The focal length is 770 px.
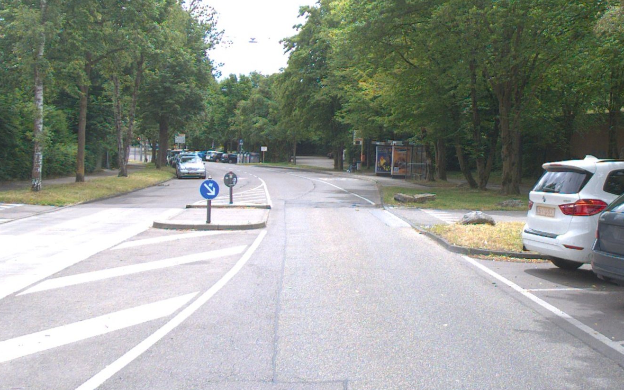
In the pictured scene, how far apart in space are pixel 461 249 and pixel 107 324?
23.2 ft

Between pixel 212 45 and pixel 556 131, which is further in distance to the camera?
pixel 212 45

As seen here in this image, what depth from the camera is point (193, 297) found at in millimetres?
8524

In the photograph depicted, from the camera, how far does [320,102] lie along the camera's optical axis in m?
68.9

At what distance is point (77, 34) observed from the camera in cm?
2578

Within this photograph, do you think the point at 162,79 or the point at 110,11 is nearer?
the point at 110,11

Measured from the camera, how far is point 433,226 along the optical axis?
17.5 meters

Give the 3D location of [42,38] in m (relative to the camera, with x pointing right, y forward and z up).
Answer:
(-7.92, 22.91, 4.40)

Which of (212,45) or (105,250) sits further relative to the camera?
(212,45)

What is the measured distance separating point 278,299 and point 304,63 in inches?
2704

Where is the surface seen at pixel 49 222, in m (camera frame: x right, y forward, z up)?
(-5.93, 17.79, -0.57)

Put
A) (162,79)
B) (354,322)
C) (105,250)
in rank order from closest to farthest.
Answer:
(354,322) < (105,250) < (162,79)

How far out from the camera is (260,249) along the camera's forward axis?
12908 millimetres

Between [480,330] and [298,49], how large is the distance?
6724 cm

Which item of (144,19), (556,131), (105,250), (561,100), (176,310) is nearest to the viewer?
(176,310)

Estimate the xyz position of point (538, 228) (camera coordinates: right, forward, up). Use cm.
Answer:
(324, 1079, -45)

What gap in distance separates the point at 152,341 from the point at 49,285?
3.01 m

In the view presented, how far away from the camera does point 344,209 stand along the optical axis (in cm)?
2238

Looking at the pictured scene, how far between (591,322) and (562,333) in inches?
24.0

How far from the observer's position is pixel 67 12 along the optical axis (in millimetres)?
26382

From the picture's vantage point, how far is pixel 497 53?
26386 mm

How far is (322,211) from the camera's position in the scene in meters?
21.7

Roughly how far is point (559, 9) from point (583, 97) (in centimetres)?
1606
